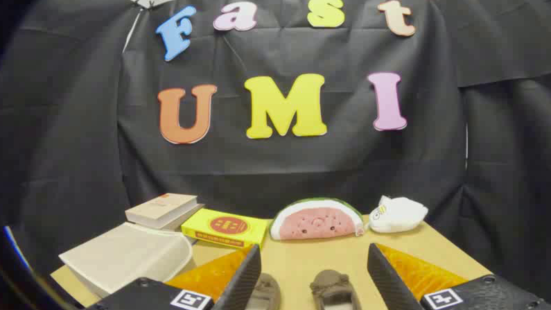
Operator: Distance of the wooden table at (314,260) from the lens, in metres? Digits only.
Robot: 0.554
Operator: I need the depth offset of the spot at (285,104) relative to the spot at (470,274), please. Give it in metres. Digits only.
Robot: 0.692
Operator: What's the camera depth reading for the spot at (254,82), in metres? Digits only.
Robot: 0.992
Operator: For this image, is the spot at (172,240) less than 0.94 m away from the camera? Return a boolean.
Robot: true
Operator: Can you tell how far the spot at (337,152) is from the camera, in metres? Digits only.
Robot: 0.939
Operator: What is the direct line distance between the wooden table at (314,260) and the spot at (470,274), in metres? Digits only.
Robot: 0.426
